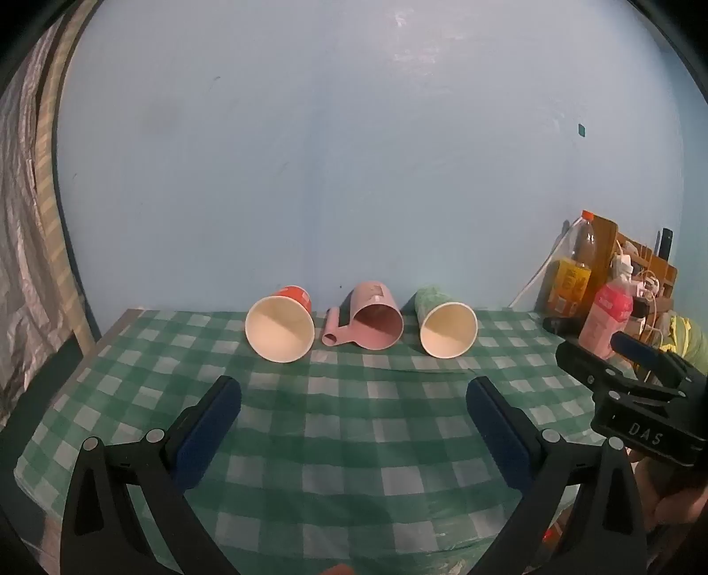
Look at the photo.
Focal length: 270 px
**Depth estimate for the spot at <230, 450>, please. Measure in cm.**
20.5 cm

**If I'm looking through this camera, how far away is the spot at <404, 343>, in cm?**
40.9 cm

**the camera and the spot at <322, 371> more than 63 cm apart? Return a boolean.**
False

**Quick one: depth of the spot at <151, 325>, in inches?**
14.0 in

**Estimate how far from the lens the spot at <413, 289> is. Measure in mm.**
483 mm

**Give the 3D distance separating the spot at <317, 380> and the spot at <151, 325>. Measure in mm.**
295 mm

